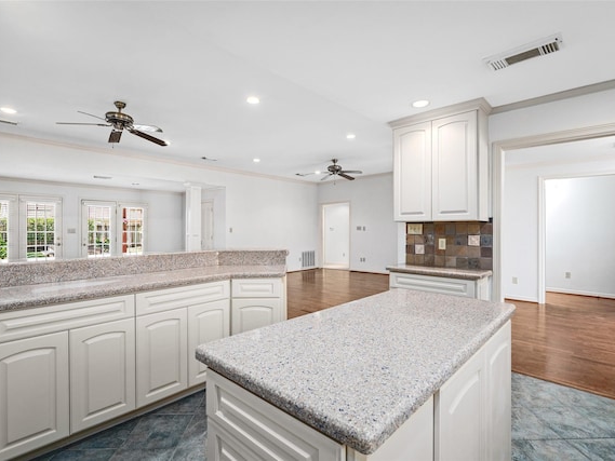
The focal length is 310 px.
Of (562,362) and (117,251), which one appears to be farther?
(117,251)

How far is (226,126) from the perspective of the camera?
4.01 m

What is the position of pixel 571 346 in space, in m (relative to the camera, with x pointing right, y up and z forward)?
(2.75, -1.20, 3.17)

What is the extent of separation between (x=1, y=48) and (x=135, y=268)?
181 cm

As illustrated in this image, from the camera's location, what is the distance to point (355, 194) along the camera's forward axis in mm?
8199

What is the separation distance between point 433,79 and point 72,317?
2.96 m

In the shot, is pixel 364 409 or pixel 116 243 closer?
pixel 364 409

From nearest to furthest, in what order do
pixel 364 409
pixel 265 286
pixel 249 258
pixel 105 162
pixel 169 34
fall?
1. pixel 364 409
2. pixel 169 34
3. pixel 265 286
4. pixel 249 258
5. pixel 105 162

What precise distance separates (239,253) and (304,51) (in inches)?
73.4

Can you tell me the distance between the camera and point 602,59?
207 cm

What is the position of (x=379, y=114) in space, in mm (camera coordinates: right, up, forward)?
(752, 1196, 3180)

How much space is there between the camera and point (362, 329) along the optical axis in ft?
3.75

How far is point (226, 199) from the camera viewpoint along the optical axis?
6945 mm

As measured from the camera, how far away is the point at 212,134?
435 centimetres

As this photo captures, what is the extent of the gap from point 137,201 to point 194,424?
7.79m

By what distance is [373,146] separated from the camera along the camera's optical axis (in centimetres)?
504

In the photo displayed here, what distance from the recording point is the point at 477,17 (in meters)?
1.72

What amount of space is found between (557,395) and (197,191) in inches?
262

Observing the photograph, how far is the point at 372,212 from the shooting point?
25.8 ft

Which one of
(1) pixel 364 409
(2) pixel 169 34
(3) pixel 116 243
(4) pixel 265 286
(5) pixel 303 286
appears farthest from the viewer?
(3) pixel 116 243

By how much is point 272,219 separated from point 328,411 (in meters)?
7.40

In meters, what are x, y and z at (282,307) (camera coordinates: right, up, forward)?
(-0.21, -0.65, 2.62)
